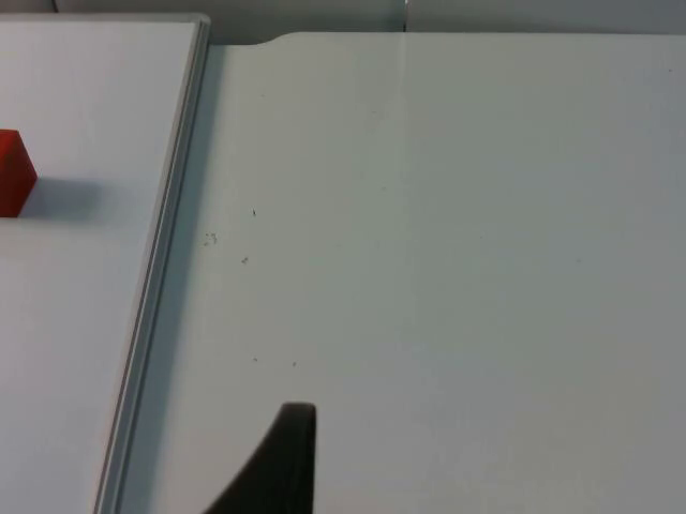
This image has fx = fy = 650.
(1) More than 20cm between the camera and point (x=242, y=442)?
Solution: Yes
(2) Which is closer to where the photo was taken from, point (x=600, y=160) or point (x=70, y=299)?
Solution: point (x=70, y=299)
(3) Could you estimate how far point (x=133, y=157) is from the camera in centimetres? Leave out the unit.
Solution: 56.9
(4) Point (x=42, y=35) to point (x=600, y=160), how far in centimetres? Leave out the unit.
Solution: 57.6
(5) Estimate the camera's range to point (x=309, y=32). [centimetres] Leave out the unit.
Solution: 72.1
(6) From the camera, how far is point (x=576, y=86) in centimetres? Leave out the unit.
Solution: 65.3
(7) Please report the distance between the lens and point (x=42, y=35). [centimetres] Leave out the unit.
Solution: 69.5
